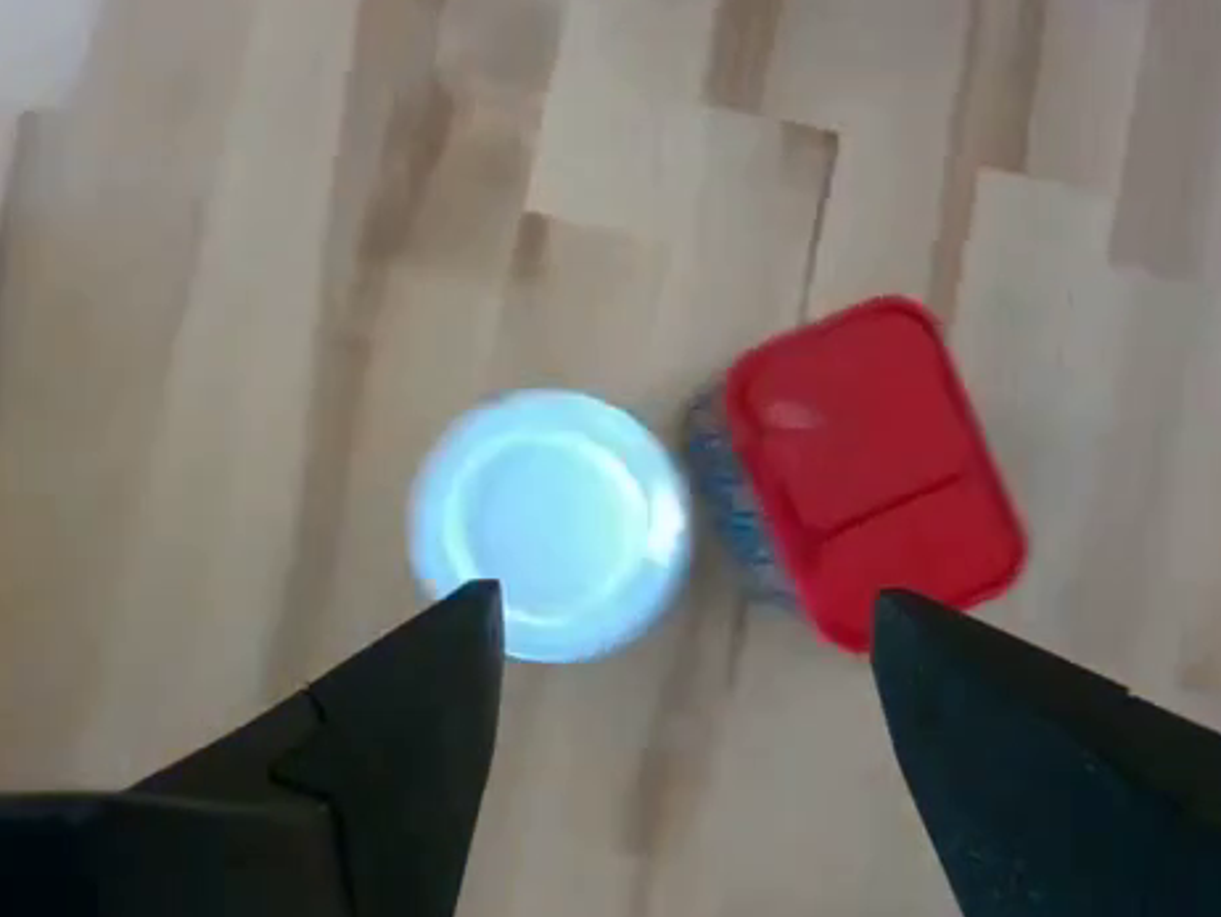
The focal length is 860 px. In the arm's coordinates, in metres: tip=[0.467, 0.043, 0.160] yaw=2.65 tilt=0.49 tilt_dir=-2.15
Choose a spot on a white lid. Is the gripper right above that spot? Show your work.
White lid: at (548, 492)
Spot straight below the gripper: (666, 615)
Offset right in the picture ≈ -0.019 m
Offset up in the picture ≈ 0.019 m
Picture right, in the arm's axes = (cos(yaw), sin(yaw)) = (cos(2.65), sin(2.65)) = (-0.882, 0.472)
Picture up, in the arm's axes = (-sin(yaw), cos(yaw)) = (-0.472, -0.882)
Move = offset right × picture right + offset up × picture up = -0.019 × (-0.882, 0.472) + 0.019 × (-0.472, -0.882) = (0.008, -0.026) m
Goal = tip + move = (0.467, 0.043) + (0.008, -0.026) = (0.475, 0.017) m
Distance to move = √(0.008² + (-0.026)²) = 0.027 m
Lined up (within 0.02 m)? 0.027 ≥ 0.02, so no
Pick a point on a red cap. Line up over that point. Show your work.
Red cap: at (854, 432)
Spot straight below the gripper: (666, 615)
Offset right in the picture ≈ 0.040 m
Offset up in the picture ≈ 0.035 m
Picture right, in the arm's axes = (cos(yaw), sin(yaw)) = (cos(2.65), sin(2.65)) = (-0.882, 0.472)
Picture up, in the arm's axes = (-sin(yaw), cos(yaw)) = (-0.472, -0.882)
Move = offset right × picture right + offset up × picture up = 0.040 × (-0.882, 0.472) + 0.035 × (-0.472, -0.882) = (-0.052, -0.012) m
Goal = tip + move = (0.467, 0.043) + (-0.052, -0.012) = (0.415, 0.031) m
Distance to move = √((-0.052)² + (-0.012)²) = 0.053 m
Lined up to begin with (within 0.02 m)? 0.053 ≥ 0.02, so no
